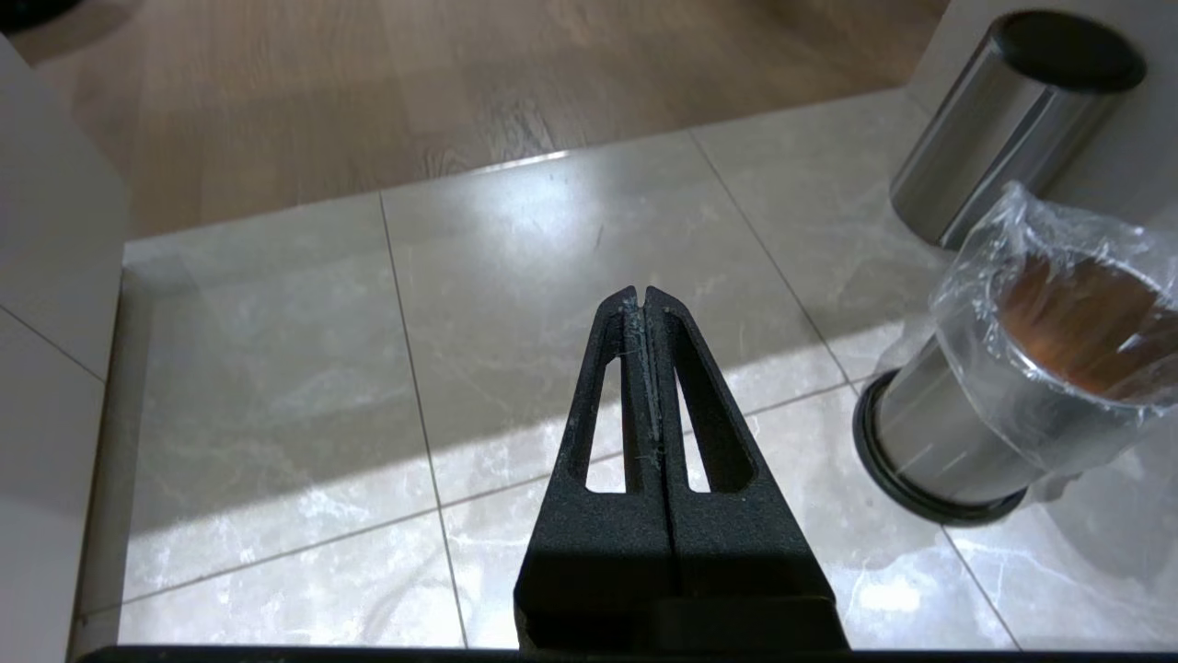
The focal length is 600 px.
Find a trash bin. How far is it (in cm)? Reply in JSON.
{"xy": [1053, 67], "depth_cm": 80.2}
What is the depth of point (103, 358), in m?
0.764
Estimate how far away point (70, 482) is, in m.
0.651
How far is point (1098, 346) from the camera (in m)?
0.657
